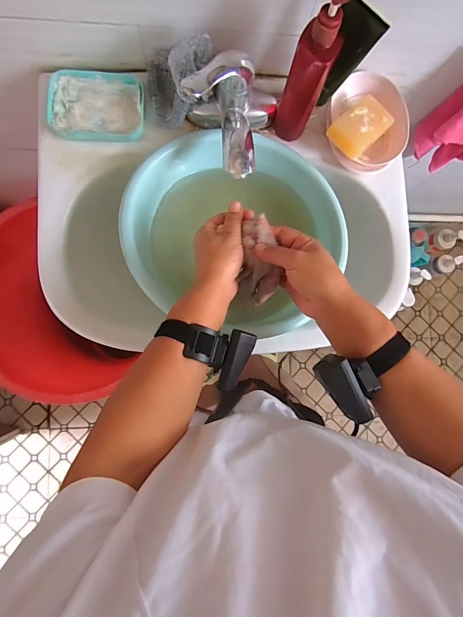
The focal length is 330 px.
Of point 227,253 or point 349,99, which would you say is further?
point 349,99

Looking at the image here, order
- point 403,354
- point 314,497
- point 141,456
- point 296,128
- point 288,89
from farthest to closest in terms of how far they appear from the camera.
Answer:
point 296,128 > point 288,89 > point 403,354 > point 141,456 > point 314,497

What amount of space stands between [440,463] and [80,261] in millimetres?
506

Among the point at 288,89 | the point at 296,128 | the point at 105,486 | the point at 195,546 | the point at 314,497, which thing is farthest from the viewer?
the point at 296,128

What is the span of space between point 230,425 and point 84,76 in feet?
1.722

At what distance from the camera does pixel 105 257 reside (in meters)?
0.507

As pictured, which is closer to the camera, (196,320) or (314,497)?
(314,497)

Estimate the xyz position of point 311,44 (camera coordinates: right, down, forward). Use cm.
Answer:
(9.1, -29.9, 37.2)

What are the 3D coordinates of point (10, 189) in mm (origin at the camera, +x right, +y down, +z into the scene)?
(-567, -306, 843)

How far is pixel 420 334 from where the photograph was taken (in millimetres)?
1376

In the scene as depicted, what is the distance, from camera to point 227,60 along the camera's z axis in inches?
16.56

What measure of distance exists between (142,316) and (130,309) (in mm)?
21

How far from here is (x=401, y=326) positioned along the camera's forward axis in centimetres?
137.7

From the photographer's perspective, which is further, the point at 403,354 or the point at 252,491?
the point at 403,354

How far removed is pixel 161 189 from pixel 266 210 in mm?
176

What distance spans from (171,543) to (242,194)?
1.595ft

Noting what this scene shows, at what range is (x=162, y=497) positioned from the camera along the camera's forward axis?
0.790 ft

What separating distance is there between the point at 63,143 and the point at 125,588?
0.532 metres

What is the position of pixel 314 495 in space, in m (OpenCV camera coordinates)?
(0.056, 0.127, 0.223)

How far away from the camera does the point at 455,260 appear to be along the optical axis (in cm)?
123.2

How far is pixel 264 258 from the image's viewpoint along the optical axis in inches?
15.25

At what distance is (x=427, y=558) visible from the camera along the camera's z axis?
0.184m

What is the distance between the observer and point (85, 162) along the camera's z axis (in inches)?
19.07
